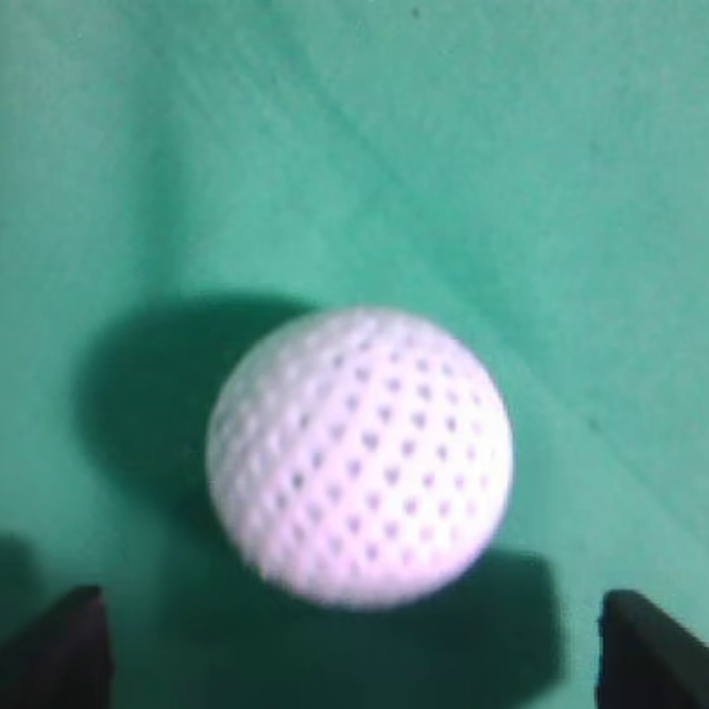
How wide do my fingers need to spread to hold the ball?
Roughly 4.2 centimetres.
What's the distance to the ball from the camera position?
Roughly 11.0 centimetres.
